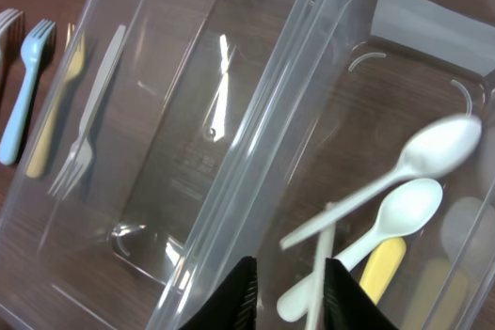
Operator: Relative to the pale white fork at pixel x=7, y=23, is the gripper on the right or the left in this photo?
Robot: right
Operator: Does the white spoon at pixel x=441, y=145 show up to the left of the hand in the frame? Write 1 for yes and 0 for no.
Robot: 0
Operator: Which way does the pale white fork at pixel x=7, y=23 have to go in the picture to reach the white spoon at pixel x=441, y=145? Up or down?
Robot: down
